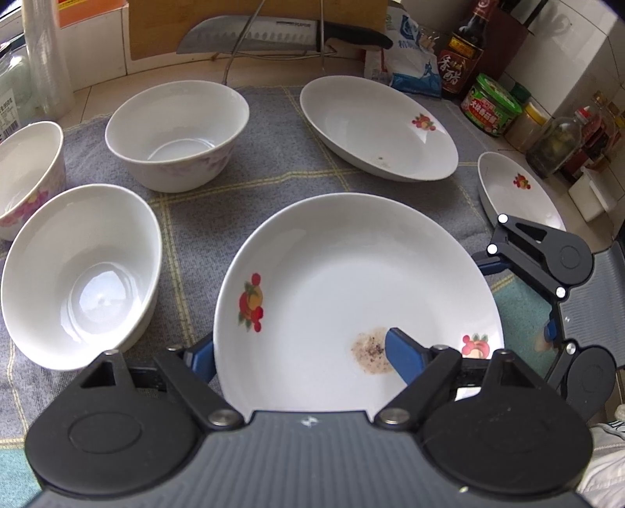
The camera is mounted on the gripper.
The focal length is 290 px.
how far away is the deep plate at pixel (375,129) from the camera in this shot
approximately 12.4 inches
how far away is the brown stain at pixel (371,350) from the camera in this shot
approximately 6.5 inches
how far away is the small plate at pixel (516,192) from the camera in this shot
approximately 13.1 inches
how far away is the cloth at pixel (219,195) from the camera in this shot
approximately 8.7 inches
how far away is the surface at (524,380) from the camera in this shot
approximately 2.7 inches
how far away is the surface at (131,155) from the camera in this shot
approximately 7.6 inches
